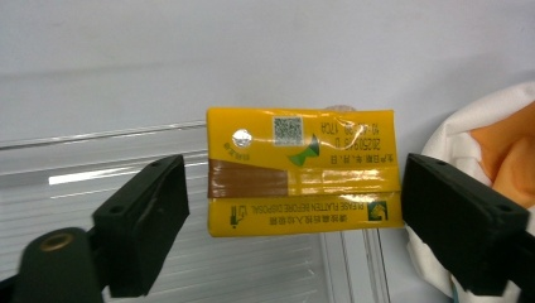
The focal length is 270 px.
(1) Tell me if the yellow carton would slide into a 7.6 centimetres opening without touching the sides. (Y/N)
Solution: Y.
